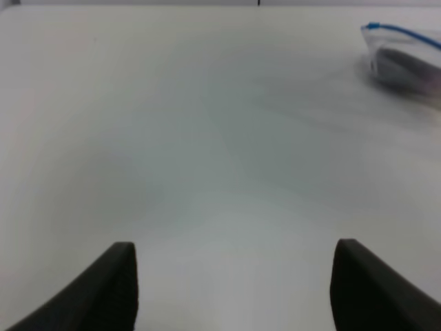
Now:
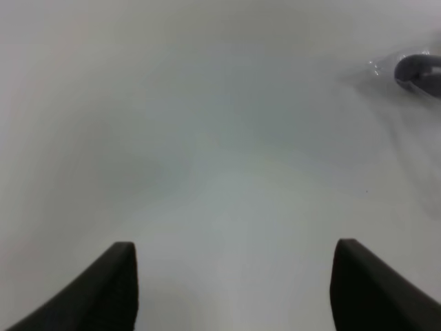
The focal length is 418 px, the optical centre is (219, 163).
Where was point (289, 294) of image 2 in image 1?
out of view
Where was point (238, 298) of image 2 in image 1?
out of view
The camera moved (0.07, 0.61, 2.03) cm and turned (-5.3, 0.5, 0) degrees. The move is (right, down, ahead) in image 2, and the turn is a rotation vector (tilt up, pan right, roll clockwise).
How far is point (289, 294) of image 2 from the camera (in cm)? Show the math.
In image 1: out of view, so can't triangulate
Depth by eye: about 36.2 cm
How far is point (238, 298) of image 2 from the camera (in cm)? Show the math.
In image 1: out of view, so can't triangulate
Depth by eye: about 35.8 cm
